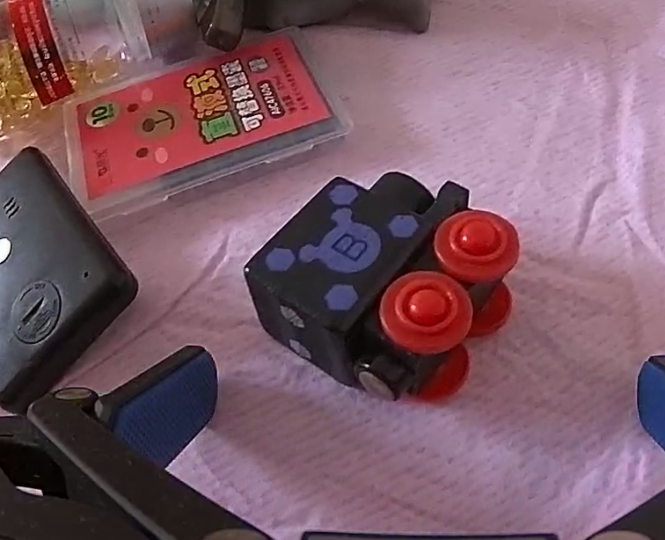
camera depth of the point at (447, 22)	23cm.
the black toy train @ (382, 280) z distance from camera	14cm.
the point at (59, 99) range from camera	20cm.
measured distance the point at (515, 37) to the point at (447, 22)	3cm.
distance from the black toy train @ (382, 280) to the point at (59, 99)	14cm.
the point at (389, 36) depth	23cm.
